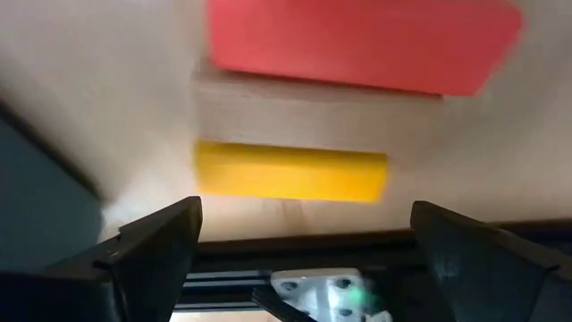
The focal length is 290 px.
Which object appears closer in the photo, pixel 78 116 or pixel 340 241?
pixel 78 116

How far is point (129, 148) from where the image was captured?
5.00 inches

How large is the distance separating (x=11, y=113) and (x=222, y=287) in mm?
155

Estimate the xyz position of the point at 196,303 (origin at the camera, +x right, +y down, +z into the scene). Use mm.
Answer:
(-70, 106, 219)

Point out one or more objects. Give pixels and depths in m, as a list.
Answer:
- red block (362, 40): 0.075 m

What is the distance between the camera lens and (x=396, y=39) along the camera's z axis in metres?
0.074

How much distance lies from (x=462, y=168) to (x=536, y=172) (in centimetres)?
3.3

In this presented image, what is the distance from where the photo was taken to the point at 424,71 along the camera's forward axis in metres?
0.080

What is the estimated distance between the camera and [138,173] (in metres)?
0.139

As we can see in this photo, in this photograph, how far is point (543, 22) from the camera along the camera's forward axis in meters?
0.083

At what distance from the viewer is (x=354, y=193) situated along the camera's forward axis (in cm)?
12.1

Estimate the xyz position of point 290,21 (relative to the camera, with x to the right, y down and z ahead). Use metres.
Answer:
(0.000, -0.035, 0.072)

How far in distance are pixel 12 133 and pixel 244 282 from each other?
137 mm

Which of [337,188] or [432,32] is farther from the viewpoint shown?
[337,188]

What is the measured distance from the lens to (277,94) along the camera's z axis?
92 mm

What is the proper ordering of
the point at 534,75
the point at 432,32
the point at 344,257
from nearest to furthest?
the point at 432,32
the point at 534,75
the point at 344,257

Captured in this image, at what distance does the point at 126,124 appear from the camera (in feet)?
0.386

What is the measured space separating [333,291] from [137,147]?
0.426ft
